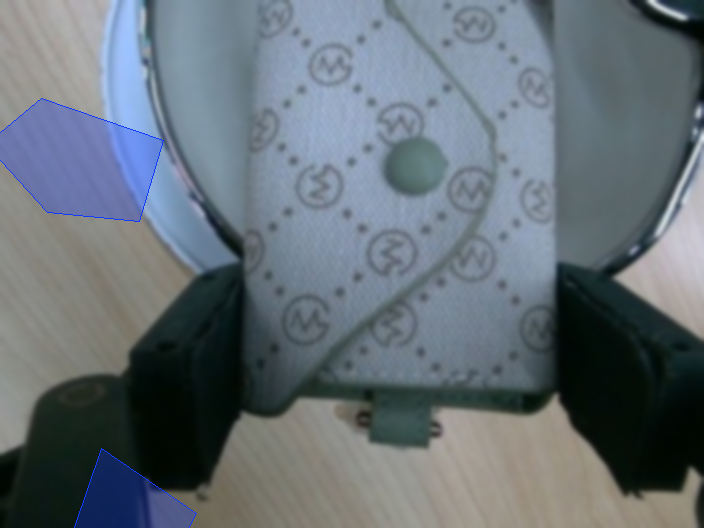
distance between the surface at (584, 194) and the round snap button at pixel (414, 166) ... 2.3 inches.
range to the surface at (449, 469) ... 8.3 inches.
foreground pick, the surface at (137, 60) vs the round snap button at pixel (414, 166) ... The round snap button at pixel (414, 166).
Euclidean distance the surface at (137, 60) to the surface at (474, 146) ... 4.8 inches.
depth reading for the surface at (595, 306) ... 3.1 inches.
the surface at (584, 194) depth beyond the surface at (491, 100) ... 1.2 inches.
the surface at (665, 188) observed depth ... 4.0 inches.
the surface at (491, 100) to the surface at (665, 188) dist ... 1.9 inches.
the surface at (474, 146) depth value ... 3.3 inches.
